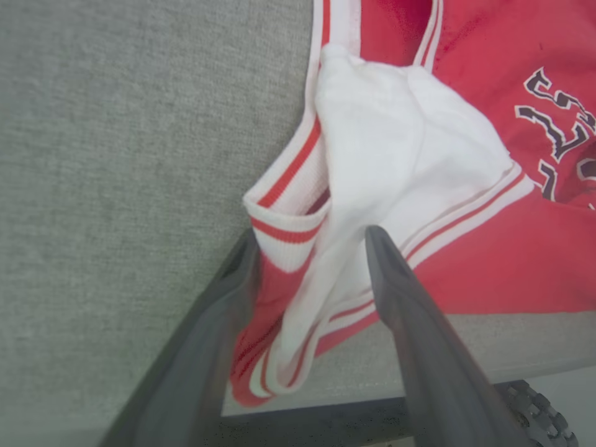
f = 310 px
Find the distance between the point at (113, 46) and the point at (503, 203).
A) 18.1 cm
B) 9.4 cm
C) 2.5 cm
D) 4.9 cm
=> A
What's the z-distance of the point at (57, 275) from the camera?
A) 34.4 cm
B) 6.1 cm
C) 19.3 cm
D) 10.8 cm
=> D
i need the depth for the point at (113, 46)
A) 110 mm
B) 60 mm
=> A
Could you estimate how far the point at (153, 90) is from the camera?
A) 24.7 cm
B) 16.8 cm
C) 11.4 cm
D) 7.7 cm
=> C
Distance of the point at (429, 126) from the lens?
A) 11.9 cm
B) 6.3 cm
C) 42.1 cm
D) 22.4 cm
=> A
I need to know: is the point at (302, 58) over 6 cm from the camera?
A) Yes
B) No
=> A
